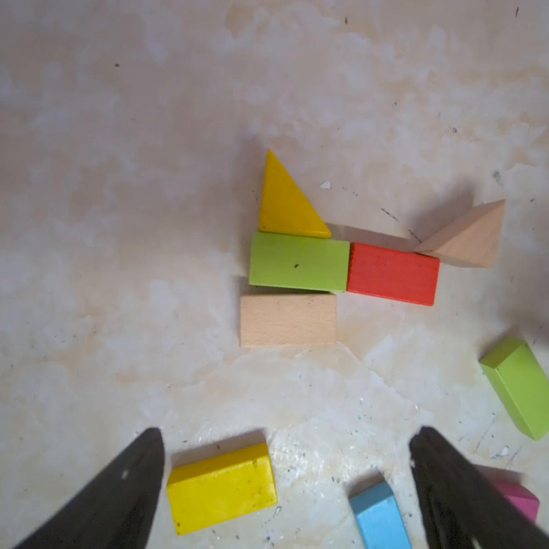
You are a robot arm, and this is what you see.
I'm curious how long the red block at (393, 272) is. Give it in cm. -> 5.9 cm.
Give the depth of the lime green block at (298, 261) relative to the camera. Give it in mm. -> 185 mm.
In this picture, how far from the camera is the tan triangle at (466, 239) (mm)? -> 185 mm.
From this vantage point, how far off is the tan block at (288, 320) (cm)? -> 18.5 cm.
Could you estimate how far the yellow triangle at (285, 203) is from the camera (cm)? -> 16.9 cm.
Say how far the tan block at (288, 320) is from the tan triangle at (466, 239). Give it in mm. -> 116 mm.
